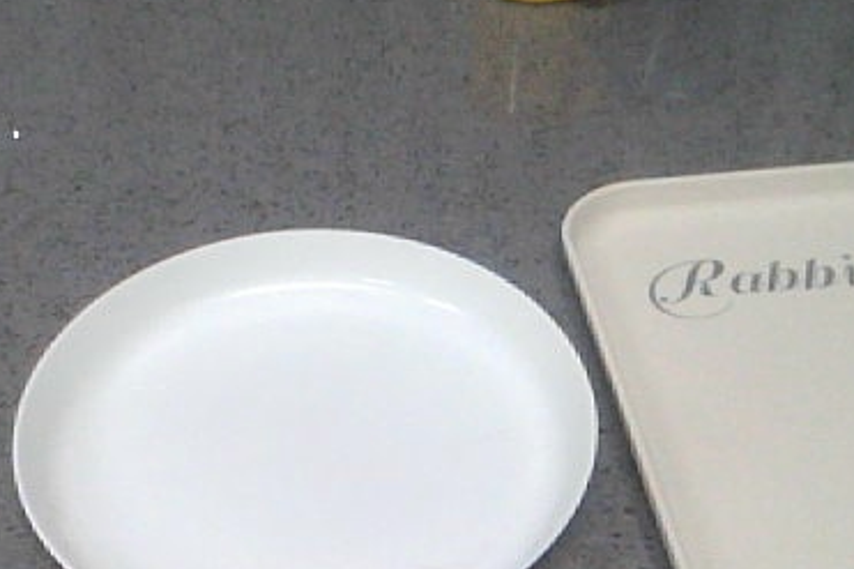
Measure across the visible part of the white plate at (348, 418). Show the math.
Actual size ≈ 18.1 cm
Opposite edges: (14, 466), (595, 417)
Size in pixels = √((595 - 14)² + (466 - 417)²) = 583 px
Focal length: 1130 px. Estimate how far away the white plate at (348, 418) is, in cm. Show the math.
Depth = focal length × actual size / size in pixels = 1130 × 18.1 / 583 = 35.1 cm
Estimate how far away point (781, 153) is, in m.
0.470
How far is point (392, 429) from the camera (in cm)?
37.8
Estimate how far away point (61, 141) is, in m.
0.515
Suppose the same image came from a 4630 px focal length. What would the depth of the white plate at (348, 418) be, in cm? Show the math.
Depth = focal length × actual size / size in pixels = 4630 × 18.1 / 583 = 143.7 cm
